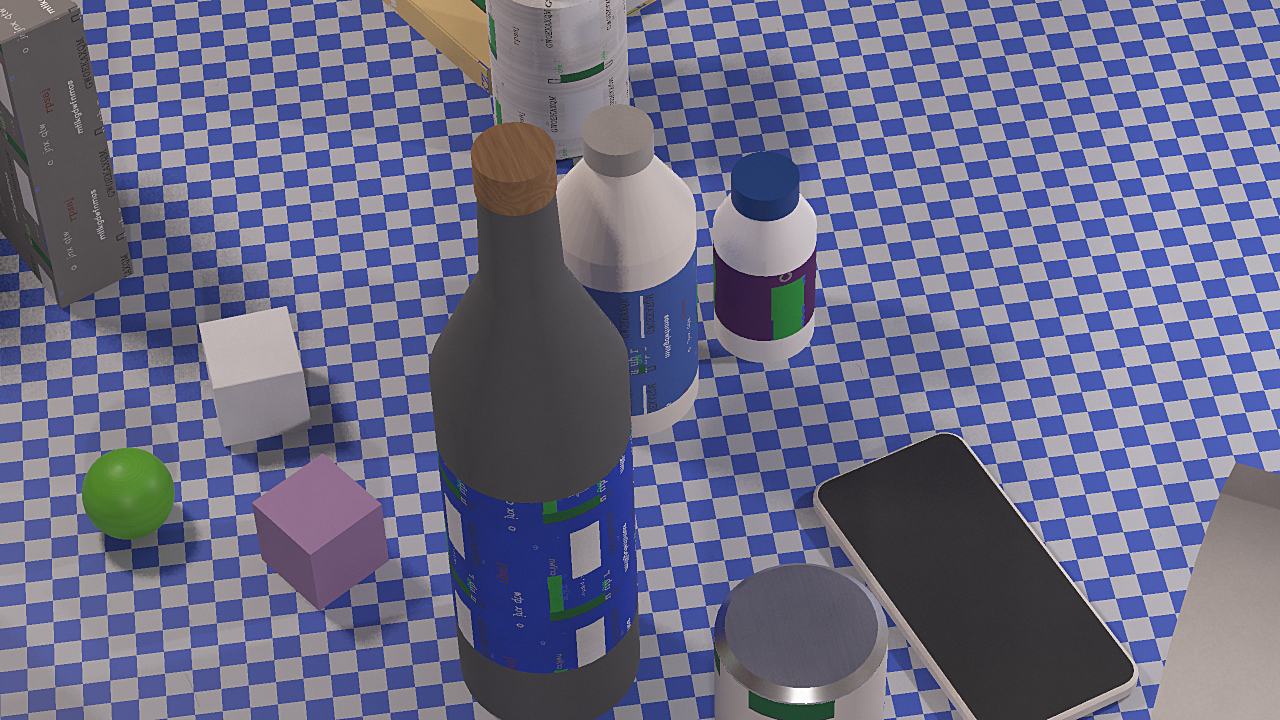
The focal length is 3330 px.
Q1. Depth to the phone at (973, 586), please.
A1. The depth is 4.6 feet.

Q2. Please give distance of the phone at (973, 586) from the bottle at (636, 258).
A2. ~0.7 feet

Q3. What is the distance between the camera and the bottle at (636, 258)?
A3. It's roughly 4.6 feet from the lens.

